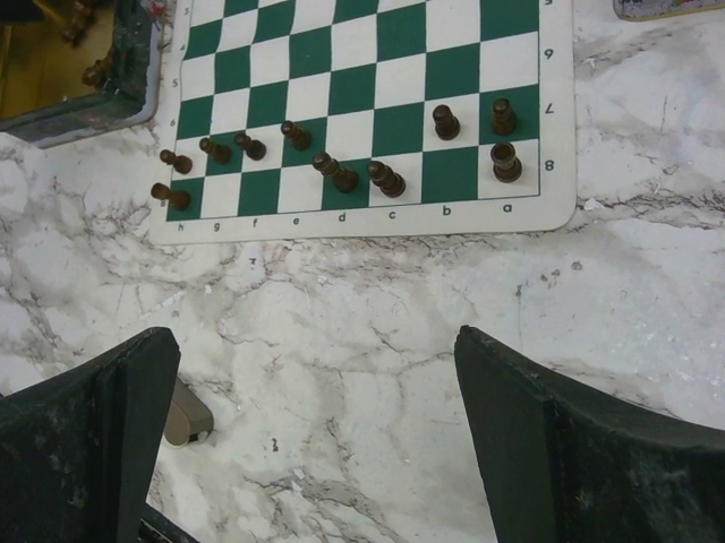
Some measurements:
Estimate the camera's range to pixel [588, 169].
30.0cm
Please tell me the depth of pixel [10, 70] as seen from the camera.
47.4cm
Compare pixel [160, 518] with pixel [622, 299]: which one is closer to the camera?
pixel [622, 299]
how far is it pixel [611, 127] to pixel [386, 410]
22.0cm
